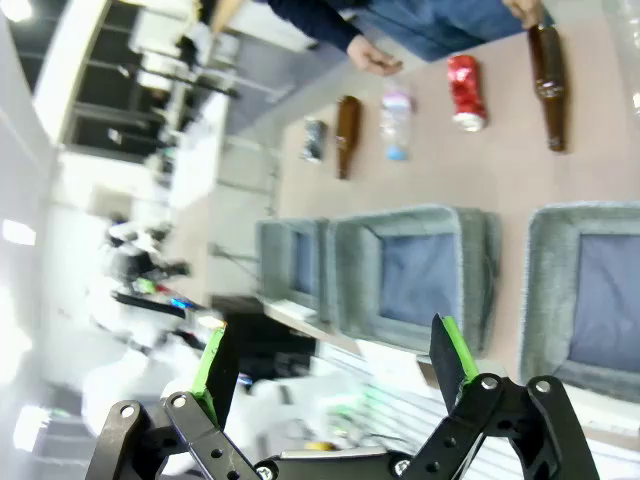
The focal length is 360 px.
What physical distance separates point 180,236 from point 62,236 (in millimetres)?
3463

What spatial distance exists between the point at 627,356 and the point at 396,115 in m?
0.568

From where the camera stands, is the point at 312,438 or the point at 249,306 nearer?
the point at 312,438

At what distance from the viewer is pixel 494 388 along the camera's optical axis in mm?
92

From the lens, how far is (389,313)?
0.676 metres

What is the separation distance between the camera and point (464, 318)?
447 millimetres

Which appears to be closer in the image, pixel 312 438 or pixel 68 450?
pixel 312 438

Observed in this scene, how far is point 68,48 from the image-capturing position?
332.3 centimetres

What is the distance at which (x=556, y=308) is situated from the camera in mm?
391

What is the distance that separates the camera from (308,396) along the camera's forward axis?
90.3 cm

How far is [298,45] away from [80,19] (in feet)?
10.612

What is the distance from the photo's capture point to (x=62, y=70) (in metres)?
3.403

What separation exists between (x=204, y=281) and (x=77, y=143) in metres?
4.230

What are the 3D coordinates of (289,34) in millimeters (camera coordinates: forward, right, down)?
(2446, -238, -1628)

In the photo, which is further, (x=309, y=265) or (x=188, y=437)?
(x=309, y=265)

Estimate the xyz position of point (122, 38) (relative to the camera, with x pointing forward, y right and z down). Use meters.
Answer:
(3.978, -2.784, -2.940)

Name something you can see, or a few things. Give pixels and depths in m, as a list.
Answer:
- red can [465,92]: 0.519 m
- basket [545,290]: 0.389 m
- dark can [312,140]: 0.916 m

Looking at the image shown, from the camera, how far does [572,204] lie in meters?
0.316
